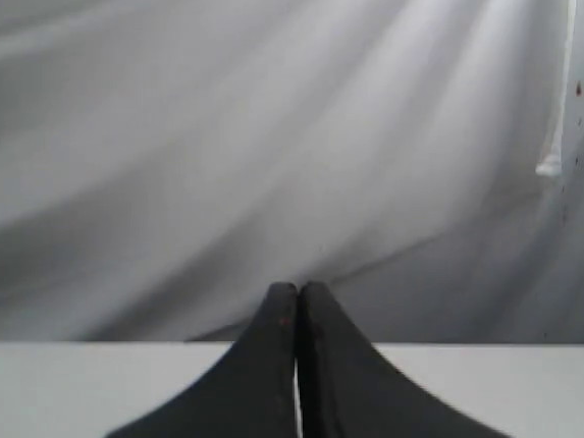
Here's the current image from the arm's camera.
<question>What's the as-the-crow-flies distance from the surface at (520, 356) to the surface at (174, 113), in centimetres?</question>
<answer>roughly 66.2 centimetres</answer>
<question>What's the as-the-crow-flies distance from the surface at (9, 214) to the surface at (143, 331), in centimetres?</question>
<answer>roughly 31.4 centimetres</answer>
<question>What's the as-the-crow-flies distance from the surface at (265, 189) to the surface at (228, 96), in centimetres?</question>
<answer>roughly 18.2 centimetres</answer>
<question>How much distance separates the camera from the surface at (265, 189), in centimetres?</question>
<answer>roughly 93.4 centimetres</answer>
<question>Work out which of the surface at (520, 356) and the surface at (9, 214) is closer to the camera.</question>
<answer>the surface at (520, 356)</answer>
